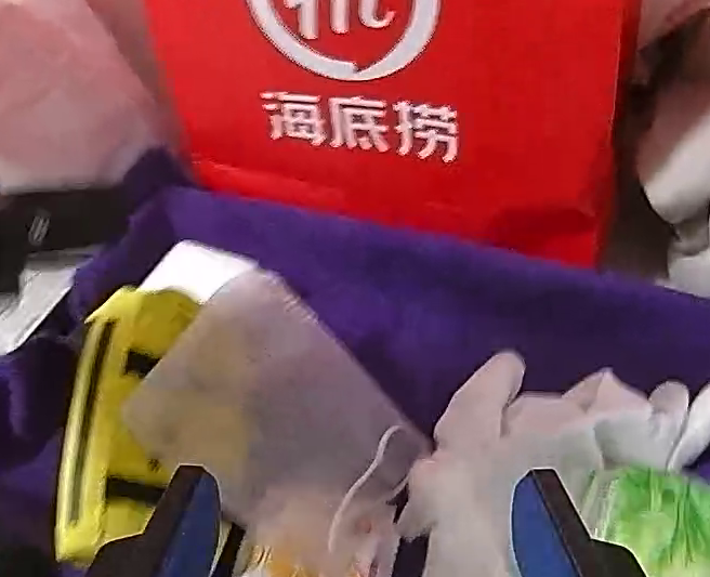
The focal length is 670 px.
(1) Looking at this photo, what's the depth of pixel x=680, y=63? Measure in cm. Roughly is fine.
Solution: 28 centimeters
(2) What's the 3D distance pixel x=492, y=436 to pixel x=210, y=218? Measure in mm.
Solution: 202 millimeters
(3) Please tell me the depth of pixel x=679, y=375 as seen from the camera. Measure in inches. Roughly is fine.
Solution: 10 inches
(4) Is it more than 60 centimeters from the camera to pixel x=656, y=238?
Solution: no
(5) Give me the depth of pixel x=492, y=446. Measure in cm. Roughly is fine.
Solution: 23 centimeters
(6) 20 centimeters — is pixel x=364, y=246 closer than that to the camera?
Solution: no
